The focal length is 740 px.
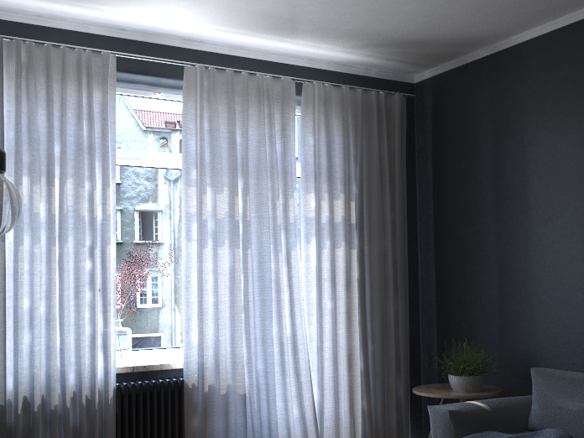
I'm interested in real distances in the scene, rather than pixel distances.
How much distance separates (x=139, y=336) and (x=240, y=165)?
1330mm

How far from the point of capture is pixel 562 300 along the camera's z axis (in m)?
4.69

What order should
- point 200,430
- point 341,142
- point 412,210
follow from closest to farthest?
point 200,430, point 341,142, point 412,210

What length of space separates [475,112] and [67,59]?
284 cm

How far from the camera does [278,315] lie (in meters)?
5.02

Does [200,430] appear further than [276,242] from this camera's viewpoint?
No

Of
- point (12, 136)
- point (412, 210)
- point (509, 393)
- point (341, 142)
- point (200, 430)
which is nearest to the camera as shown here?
point (12, 136)

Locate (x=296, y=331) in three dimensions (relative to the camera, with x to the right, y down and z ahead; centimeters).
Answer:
(3, 77, 505)

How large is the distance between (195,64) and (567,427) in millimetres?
3187

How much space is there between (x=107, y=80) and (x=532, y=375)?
3144mm

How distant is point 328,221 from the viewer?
17.5 feet

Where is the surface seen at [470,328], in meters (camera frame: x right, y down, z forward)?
(1.31, 0.80, 5.41)

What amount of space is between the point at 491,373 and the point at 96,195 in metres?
2.73

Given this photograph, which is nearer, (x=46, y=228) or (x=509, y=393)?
(x=46, y=228)

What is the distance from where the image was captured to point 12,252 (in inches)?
168

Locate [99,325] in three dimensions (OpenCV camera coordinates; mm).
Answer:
(-1164, 642, 4487)

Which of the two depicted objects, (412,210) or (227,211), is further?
(412,210)

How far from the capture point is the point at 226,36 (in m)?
5.04

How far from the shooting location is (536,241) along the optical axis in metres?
4.90

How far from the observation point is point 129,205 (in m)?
5.03

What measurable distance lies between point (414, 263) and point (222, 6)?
2.57 metres

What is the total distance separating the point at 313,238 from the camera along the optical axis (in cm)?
526

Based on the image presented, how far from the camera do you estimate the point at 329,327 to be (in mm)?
5277
